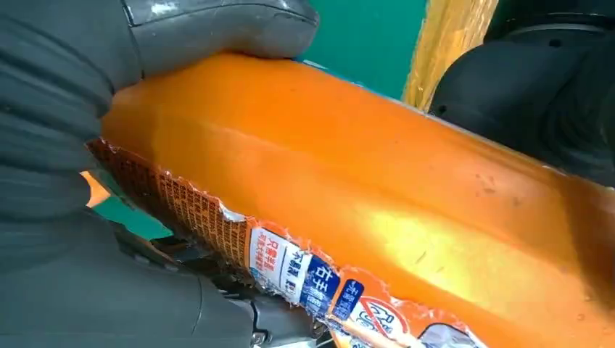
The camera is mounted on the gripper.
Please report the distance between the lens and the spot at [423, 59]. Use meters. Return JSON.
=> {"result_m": 0.421}
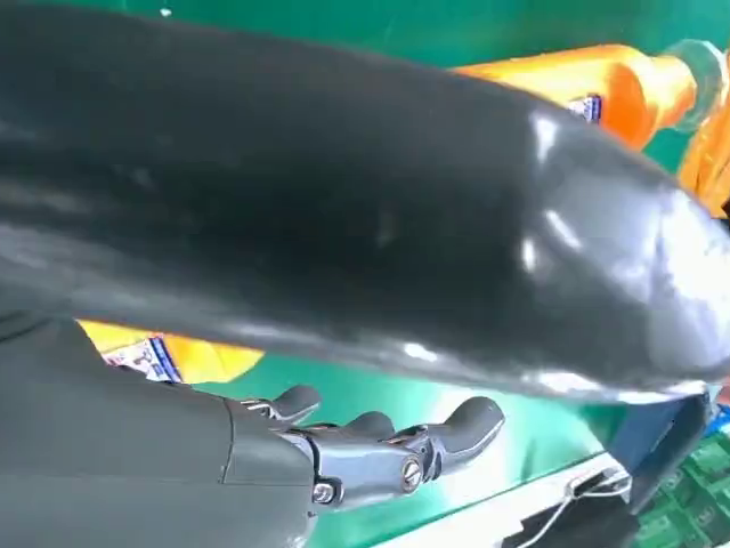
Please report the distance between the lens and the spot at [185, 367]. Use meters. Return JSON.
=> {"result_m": 0.310}
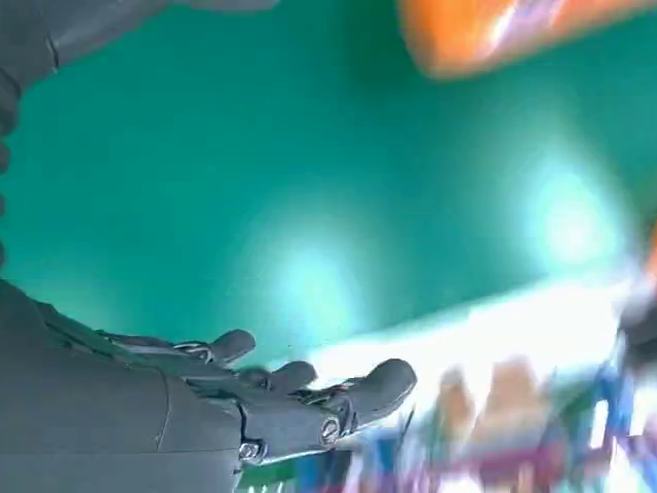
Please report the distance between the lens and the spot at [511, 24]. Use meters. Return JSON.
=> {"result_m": 0.217}
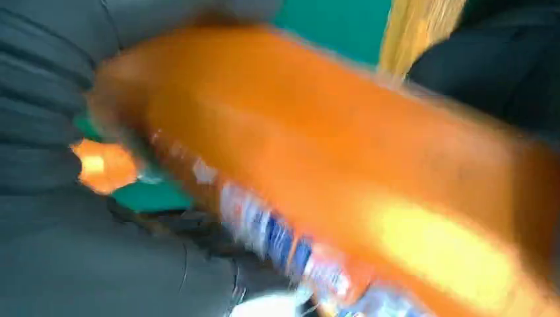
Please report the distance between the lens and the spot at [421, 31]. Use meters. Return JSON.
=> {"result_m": 0.409}
